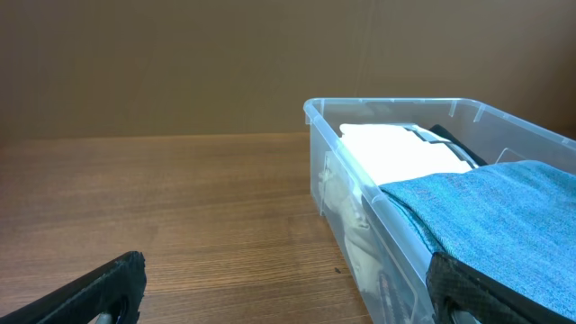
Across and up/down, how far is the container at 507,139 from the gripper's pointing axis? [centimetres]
right by 29.7 cm, down by 7.4 cm
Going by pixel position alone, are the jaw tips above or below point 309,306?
above
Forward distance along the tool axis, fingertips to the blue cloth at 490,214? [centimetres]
11.4 cm
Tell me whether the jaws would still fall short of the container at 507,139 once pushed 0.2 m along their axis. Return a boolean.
true
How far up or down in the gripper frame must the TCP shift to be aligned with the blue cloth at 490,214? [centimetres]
down by 6.3 cm
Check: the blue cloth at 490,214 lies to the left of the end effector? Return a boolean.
false
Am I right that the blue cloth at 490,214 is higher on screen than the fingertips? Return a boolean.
true
